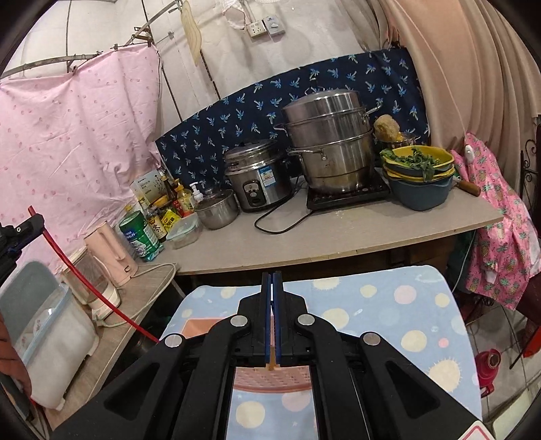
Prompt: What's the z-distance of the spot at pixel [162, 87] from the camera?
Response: approx. 95.4 cm

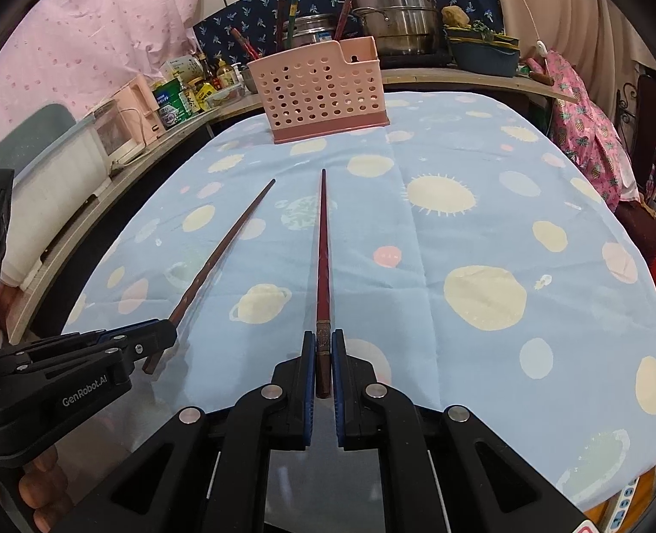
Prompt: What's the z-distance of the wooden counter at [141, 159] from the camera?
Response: approx. 47.1 cm

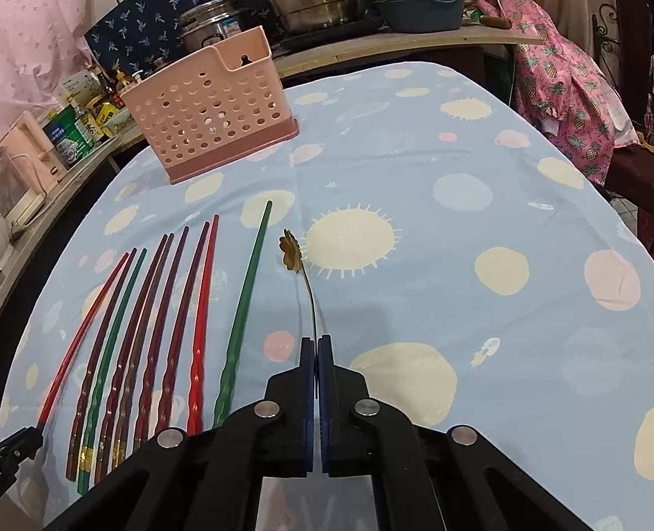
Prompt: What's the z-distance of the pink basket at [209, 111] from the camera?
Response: approx. 30.6 cm

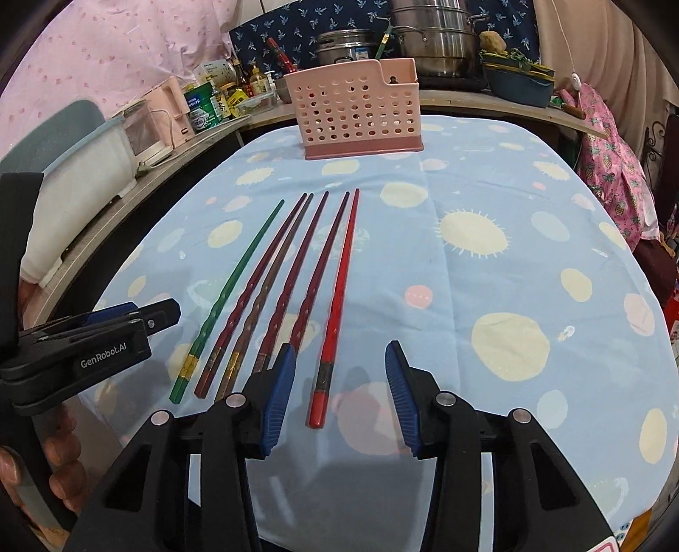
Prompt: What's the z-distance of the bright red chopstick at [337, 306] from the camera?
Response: approx. 18.0 cm

